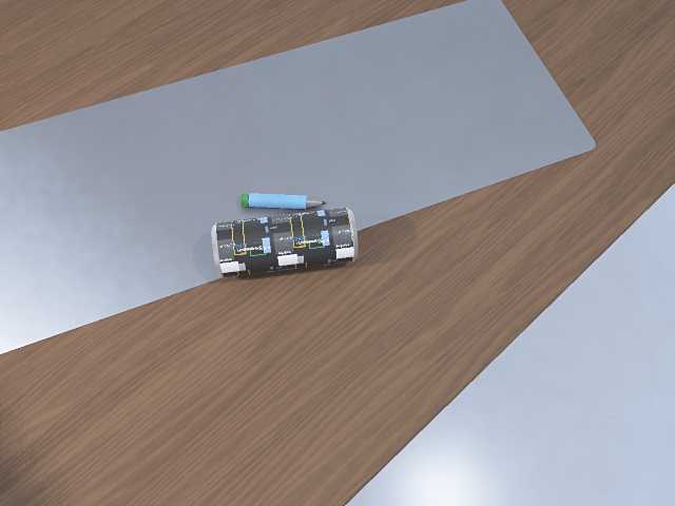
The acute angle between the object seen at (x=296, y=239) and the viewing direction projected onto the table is 77°.
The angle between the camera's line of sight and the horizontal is 66°.
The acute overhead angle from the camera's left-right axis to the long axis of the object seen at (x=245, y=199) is 2°.
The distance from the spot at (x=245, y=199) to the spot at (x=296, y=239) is 3.6 inches.
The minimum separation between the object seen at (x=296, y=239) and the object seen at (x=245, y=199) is 0.9 inches.
